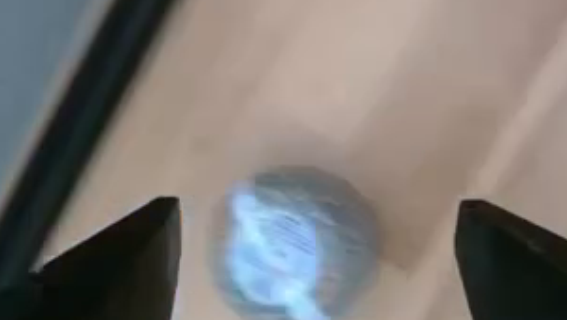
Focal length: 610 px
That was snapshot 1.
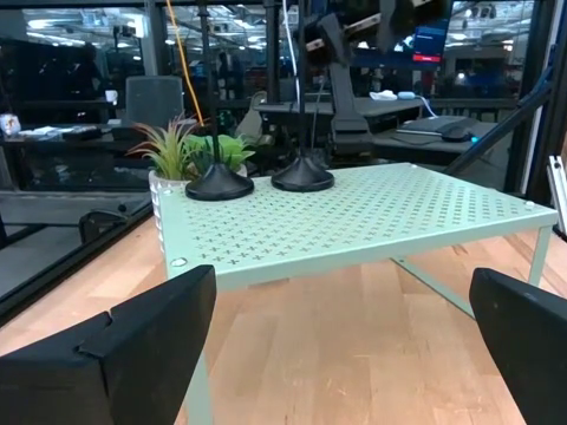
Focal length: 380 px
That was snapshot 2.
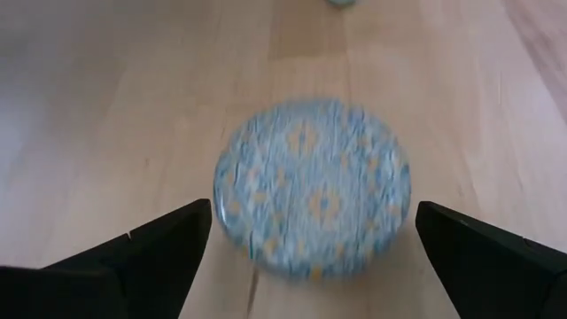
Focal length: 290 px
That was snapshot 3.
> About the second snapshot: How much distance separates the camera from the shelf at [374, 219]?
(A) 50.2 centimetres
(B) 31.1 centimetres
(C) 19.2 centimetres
(B)
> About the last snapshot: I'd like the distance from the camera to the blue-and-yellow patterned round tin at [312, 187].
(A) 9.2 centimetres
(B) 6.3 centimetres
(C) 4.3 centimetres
(A)
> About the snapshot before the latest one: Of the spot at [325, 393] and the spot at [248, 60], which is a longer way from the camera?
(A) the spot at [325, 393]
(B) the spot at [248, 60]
(B)
